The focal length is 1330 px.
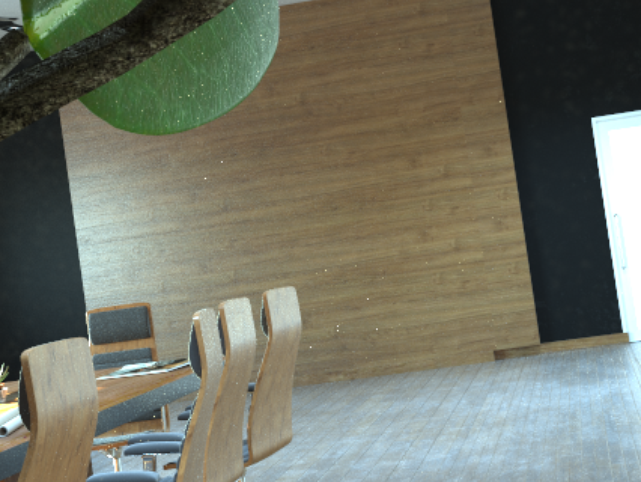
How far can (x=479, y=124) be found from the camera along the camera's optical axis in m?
12.7

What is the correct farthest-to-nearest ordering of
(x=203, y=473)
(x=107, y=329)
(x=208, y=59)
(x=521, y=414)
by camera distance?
(x=521, y=414), (x=107, y=329), (x=203, y=473), (x=208, y=59)

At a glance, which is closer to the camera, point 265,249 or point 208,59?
point 208,59

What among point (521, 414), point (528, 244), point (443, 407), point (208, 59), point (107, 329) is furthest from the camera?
point (528, 244)

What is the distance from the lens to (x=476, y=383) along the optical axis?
11089 millimetres

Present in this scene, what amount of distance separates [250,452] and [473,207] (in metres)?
7.26

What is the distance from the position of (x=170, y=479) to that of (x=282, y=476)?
2401 mm

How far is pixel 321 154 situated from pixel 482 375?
9.29ft

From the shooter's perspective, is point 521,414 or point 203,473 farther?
point 521,414

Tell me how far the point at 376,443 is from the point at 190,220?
5.21 metres

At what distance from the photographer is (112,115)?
0.39m

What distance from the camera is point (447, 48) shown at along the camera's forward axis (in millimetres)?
12754

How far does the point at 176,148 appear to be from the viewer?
13275 mm

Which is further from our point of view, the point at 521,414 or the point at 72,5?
the point at 521,414

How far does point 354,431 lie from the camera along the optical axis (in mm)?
9263

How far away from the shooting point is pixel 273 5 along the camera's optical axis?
19.4 inches

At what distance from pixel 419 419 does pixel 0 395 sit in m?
4.01

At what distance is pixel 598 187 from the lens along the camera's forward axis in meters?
12.6

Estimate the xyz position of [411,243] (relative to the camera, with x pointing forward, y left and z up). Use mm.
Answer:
(12853, -882, -20)

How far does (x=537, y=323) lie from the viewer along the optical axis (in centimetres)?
1274

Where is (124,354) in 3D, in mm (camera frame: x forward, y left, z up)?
(7665, 1117, -646)

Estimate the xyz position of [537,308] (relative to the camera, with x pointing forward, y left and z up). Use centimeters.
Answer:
(1274, -209, -64)

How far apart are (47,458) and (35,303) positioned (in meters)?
10.6
